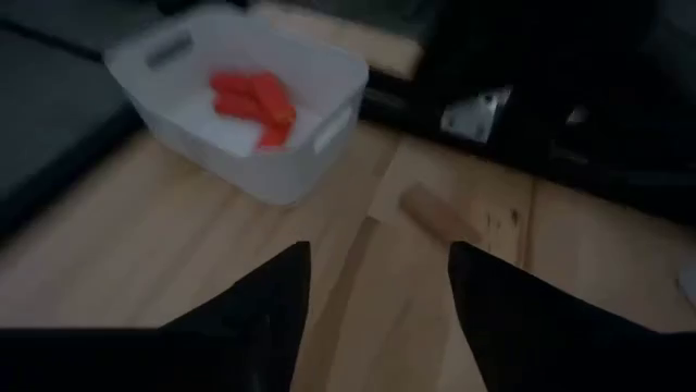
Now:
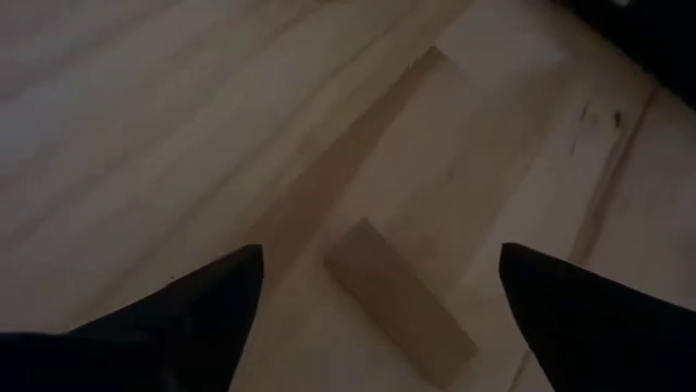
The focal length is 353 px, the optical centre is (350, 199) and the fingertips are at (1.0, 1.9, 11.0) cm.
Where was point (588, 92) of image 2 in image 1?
[485, 202]
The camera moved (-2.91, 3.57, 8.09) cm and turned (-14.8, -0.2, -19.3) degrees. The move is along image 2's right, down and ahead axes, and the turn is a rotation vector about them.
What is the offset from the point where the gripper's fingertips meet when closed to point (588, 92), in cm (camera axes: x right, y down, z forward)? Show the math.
Match in image 1: (485, 202)
Lens distortion: small
Without the rotation = (485, 202) rotated by (14.8, 0.2, 19.3) degrees = (495, 157)
Parallax in x = 495 - 588 = -93 px
Pixels from centre = 495 - 350 = 145 px
Depth = (focal length * move right - pixels from centre * move ahead) / parallax = (353 * (-2.91) - 145 * 8.09) / (-93) = (-1027.23 - 1173.05) / (-93) = -2200.28 / (-93) = 23.7 cm
Right of the camera: about 16.2 cm
Down from the camera: about -7.3 cm
Offset = (right, down, depth) - fingertips = (16.2, -7.3, 23.7) - (1.0, 1.9, 11.0) = (15.2, -9.2, 12.7) cm
Between the fingers? no
